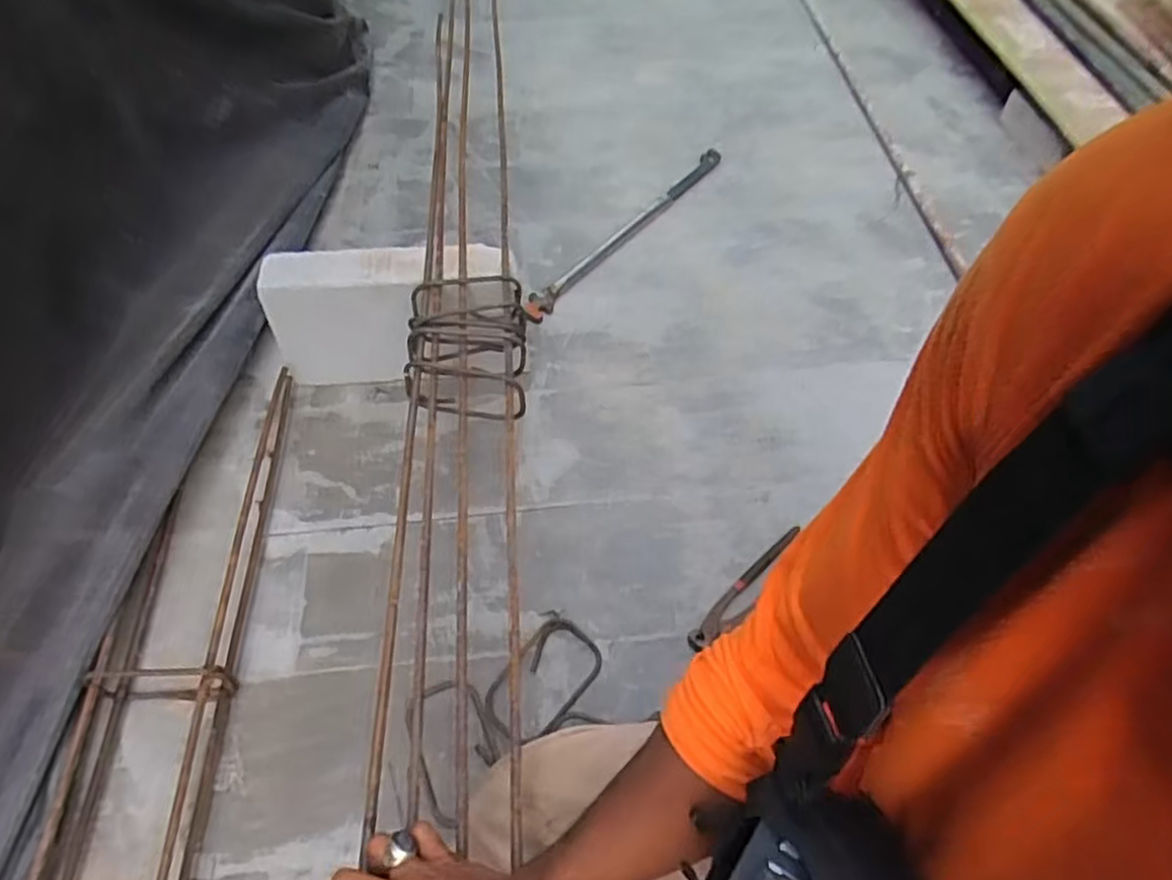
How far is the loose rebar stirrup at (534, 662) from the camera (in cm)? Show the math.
Endpoints: (543, 613), (542, 735)
Actual size ≈ 13.8 cm
Size in pixels = √((543 − 542)² + (735 − 613)²) = 122 px
Focal length ≈ 750 px
Distance from the camera = focal length × actual size ÷ size in pixels = 750 × 13.8 ÷ 122 = 84.8 cm
